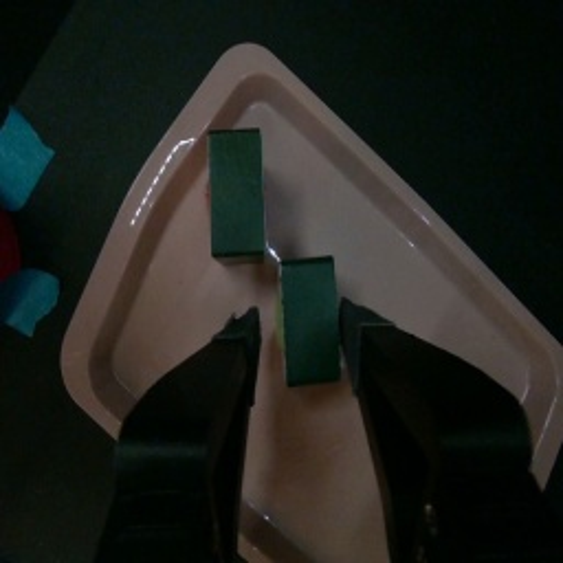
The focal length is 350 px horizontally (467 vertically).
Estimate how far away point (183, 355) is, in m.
0.17
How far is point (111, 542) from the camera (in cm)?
6.5
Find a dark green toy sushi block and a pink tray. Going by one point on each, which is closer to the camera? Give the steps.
Dark green toy sushi block: pixel (236, 157), depth ≈ 13.3 cm
Pink tray: pixel (155, 293), depth ≈ 16.8 cm
Comparison: 13.3 < 16.8
Closer to the camera: dark green toy sushi block
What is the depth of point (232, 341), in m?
0.11
